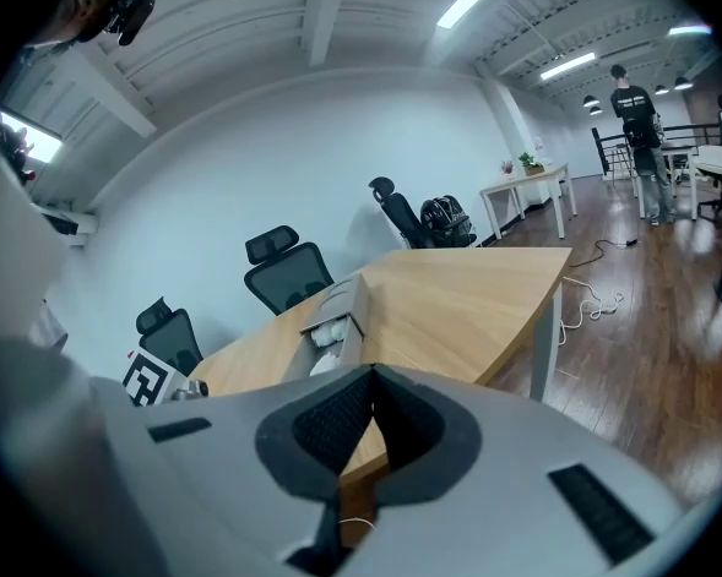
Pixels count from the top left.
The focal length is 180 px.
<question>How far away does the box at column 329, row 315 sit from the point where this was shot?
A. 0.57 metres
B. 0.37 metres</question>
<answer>B. 0.37 metres</answer>
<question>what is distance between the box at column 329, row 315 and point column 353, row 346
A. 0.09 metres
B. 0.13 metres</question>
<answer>A. 0.09 metres</answer>
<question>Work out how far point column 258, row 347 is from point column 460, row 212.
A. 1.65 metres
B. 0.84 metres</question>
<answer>A. 1.65 metres</answer>
